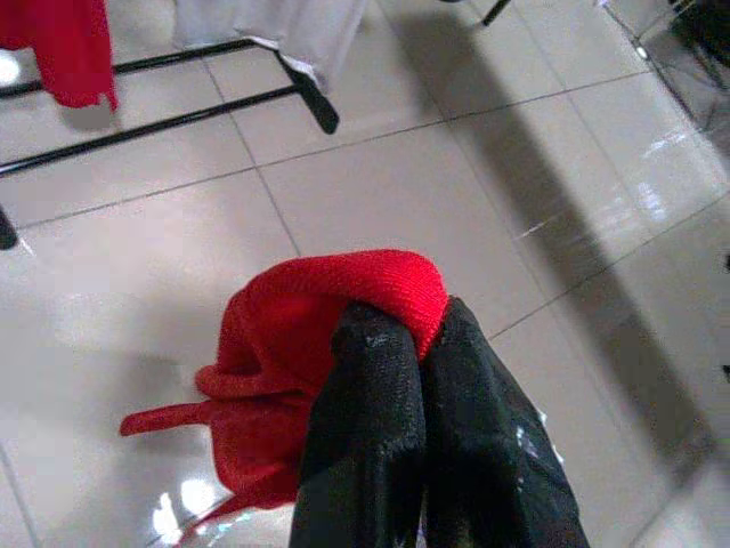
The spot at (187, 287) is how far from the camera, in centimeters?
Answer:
The spot at (187, 287) sits about 84.5 centimeters away.
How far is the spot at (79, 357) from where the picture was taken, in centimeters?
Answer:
Looks like 74.7 centimeters.
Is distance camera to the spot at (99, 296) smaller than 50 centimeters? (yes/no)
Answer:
No
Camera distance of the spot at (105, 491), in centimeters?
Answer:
That's 70.9 centimeters.
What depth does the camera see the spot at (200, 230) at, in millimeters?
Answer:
Approximately 881 millimeters.
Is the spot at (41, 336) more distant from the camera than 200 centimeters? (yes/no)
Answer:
No
